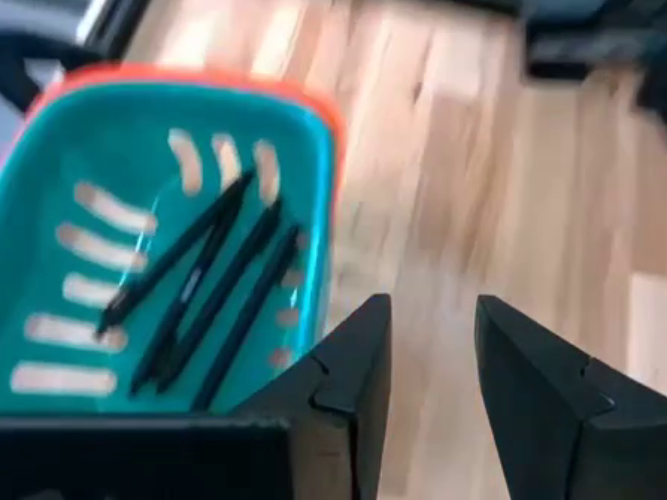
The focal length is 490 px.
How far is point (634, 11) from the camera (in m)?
0.197
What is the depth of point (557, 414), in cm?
6.3
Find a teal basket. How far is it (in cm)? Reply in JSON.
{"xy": [133, 148], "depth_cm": 29.6}
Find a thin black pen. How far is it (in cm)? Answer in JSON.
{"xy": [266, 226], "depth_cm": 32.9}
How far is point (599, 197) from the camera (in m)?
0.362
